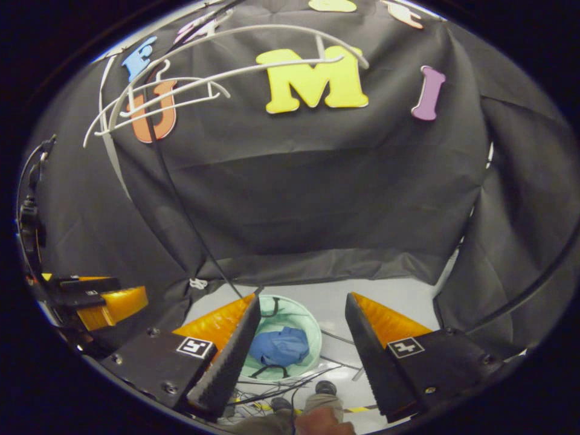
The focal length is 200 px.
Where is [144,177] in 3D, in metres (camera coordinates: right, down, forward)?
(-0.547, -0.170, 0.556)

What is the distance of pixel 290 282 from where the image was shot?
1.008 m

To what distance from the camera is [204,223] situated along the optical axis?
0.823 metres

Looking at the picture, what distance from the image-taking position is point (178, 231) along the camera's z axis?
76.9 cm

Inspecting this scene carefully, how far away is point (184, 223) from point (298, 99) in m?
0.706

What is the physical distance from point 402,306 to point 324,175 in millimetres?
803

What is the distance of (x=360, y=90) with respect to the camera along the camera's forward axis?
456 mm

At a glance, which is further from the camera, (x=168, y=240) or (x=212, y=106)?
(x=168, y=240)

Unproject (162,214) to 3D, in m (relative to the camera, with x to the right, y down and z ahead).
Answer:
(-0.539, -0.020, 0.687)

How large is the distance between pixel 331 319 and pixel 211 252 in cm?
71.8

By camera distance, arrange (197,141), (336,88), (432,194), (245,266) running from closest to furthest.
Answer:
(336,88), (197,141), (432,194), (245,266)

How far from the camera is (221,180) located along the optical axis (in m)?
0.681

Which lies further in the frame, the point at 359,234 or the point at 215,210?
the point at 359,234

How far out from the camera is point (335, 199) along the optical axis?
747mm

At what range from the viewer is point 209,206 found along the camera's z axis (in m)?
0.760

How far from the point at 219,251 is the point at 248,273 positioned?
22.8 centimetres

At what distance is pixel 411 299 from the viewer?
30.07 inches

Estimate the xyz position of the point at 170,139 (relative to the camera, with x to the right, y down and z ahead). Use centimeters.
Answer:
(-43.9, -32.1, 55.4)

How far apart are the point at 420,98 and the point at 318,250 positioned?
2.971ft

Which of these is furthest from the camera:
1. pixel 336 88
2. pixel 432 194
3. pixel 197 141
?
pixel 432 194

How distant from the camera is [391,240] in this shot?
2.988 feet

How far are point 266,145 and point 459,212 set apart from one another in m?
0.916
